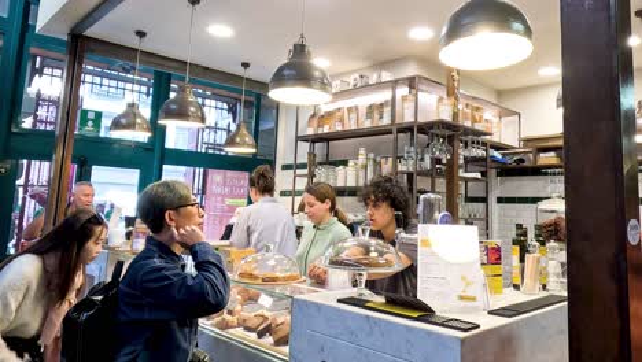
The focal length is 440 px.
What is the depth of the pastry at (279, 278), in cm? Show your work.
Opposite edges: (261, 279), (301, 277)
Actual size ≈ 17.8 cm
Size in the image = √((301 − 261)² + (279 − 277)²) = 40 px
Distance = focal length × actual size / size in the image = 440 × 17.8 / 40 = 195.8 cm
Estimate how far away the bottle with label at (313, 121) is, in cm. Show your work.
Opposite edges: (314, 105), (312, 133)
Actual size ≈ 37.1 cm
Size in the image = √((314 − 312)² + (133 − 105)²) = 28 px
Distance = focal length × actual size / size in the image = 440 × 37.1 / 28 = 583.0 cm
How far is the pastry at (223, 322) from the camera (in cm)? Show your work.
Opposite edges: (212, 324), (237, 319)
Actual size ≈ 12.0 cm
Size in the image = √((237 − 212)² + (324 − 319)²) = 25 px
Distance = focal length × actual size / size in the image = 440 × 12.0 / 25 = 211.2 cm
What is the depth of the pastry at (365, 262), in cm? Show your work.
Opposite edges: (329, 263), (394, 263)
Actual size ≈ 22.0 cm
Size in the image = 394 − 329 = 65 px
Distance = focal length × actual size / size in the image = 440 × 22.0 / 65 = 148.9 cm
